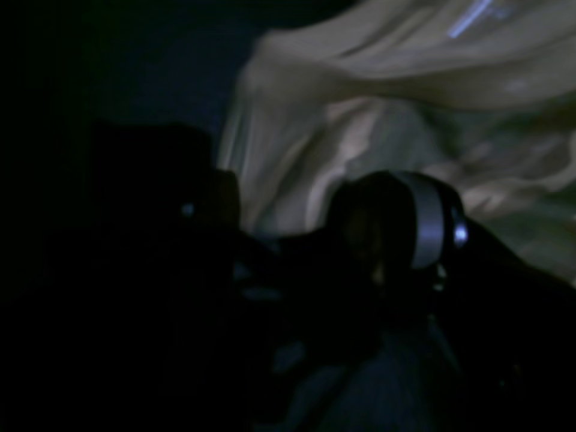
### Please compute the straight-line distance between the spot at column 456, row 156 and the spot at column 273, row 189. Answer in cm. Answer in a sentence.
The estimated distance from the spot at column 273, row 189 to the spot at column 456, row 156 is 7 centimetres.

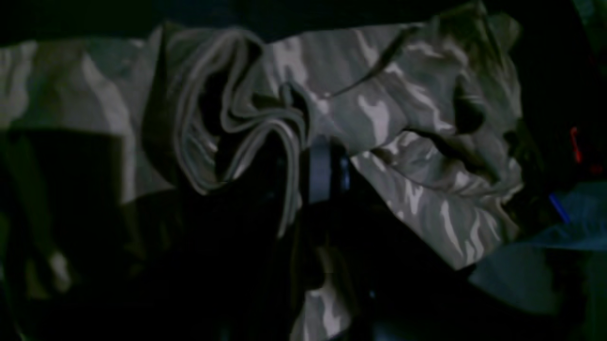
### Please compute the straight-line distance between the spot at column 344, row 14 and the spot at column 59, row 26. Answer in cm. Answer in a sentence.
The estimated distance from the spot at column 59, row 26 to the spot at column 344, row 14 is 18 centimetres.

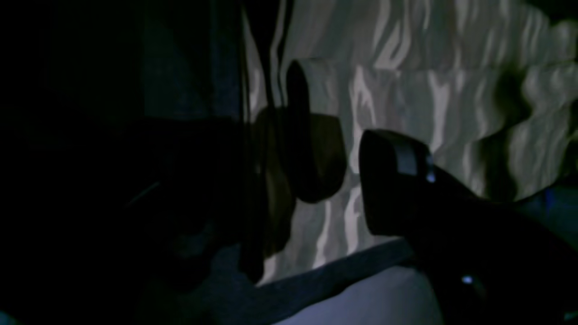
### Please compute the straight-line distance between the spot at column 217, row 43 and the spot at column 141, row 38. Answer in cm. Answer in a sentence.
The estimated distance from the spot at column 141, row 38 to the spot at column 217, row 43 is 3 centimetres.

